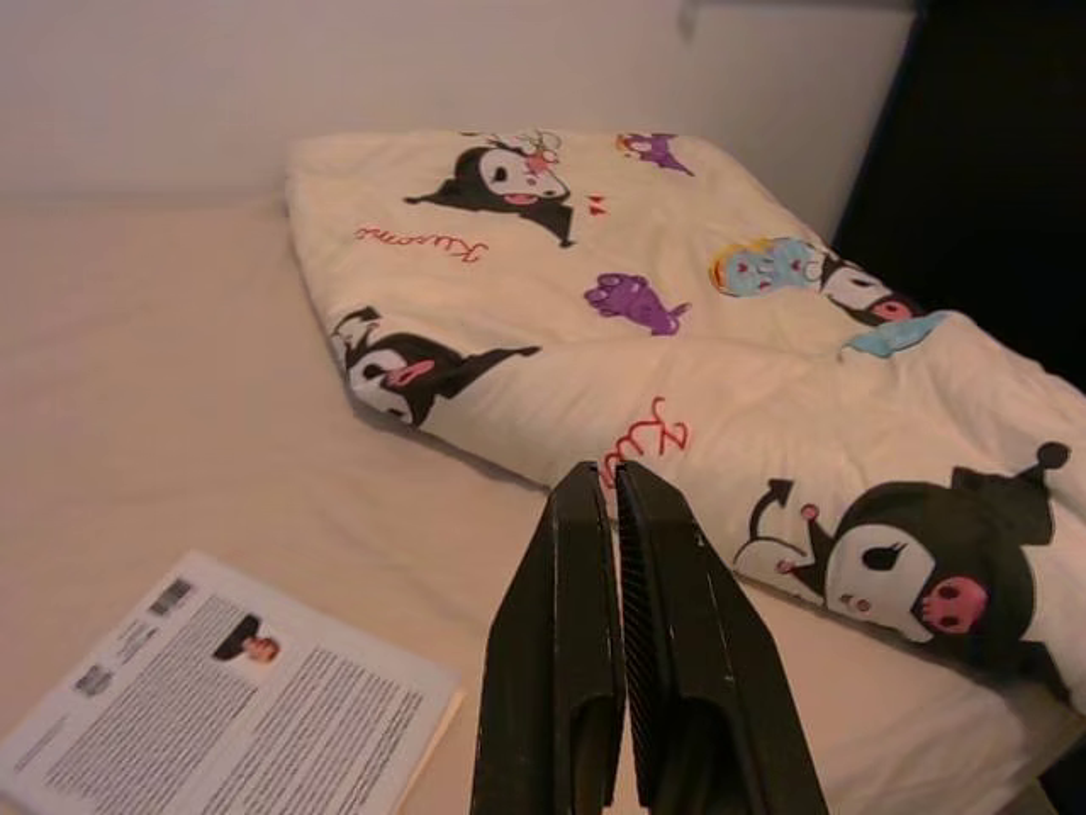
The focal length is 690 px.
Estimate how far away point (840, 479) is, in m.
0.476
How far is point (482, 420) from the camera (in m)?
0.546
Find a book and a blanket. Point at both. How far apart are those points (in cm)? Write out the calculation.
Book: at (228, 700), depth ~ 37.6 cm
Blanket: at (552, 301), depth ~ 71.0 cm
Offset across the image ~ 32.2 cm
Depth offset = 71.0 - 37.6 = 33.4 cm
Total distance = sqrt(offset across the image**2 + depth offset**2) = sqrt(32.2**2 + 33.4**2) = 46.4 cm
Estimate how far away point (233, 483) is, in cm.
52.8
